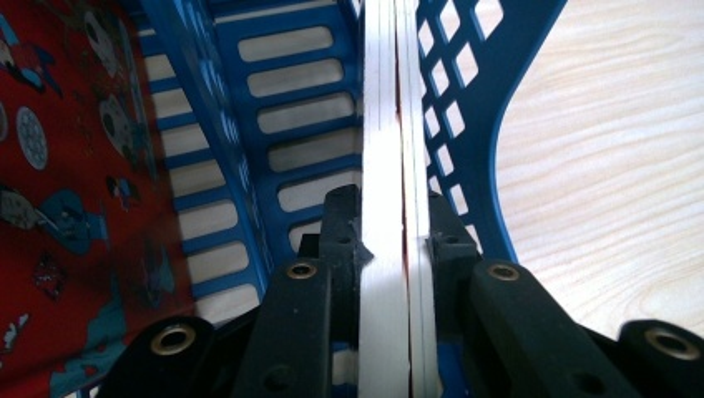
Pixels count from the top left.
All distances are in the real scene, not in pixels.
Distance (the spot at [153, 146], the spot at [530, 30])	176 millimeters
the spot at [530, 30] depth (from camera)	90 millimeters
range to the spot at [155, 312]	138 millimeters
distance the spot at [520, 145] to the spot at [155, 312]	224 millimeters
sensor-to-spot at [520, 145] distance	234 millimeters
